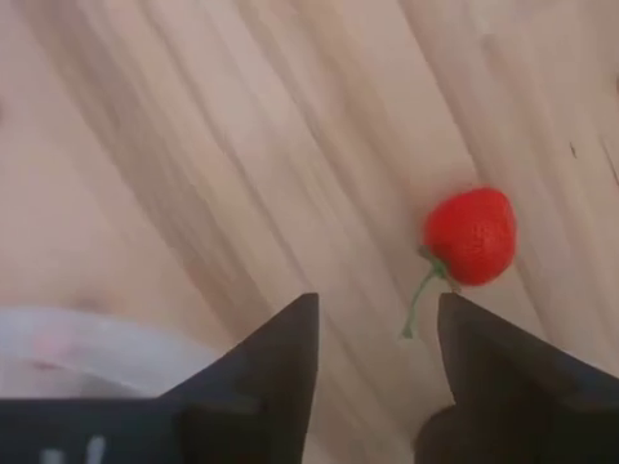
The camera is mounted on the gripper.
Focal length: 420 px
the depth at the red strawberry, in cm? Answer in a sentence.
Answer: Relative to the camera, the red strawberry sits at a depth of 16.2 cm.
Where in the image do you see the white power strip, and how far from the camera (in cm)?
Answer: I can't tell, because I don't see any white power strip.
